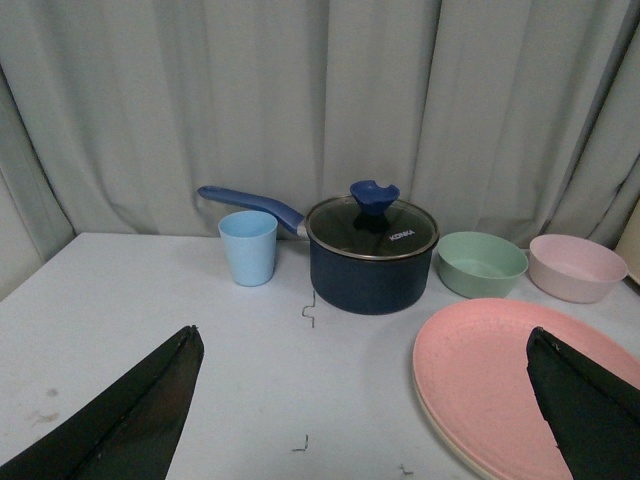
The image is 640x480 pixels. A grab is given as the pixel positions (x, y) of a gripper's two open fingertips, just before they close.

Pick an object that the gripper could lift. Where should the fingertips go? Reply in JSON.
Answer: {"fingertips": [[589, 273], [638, 283]]}

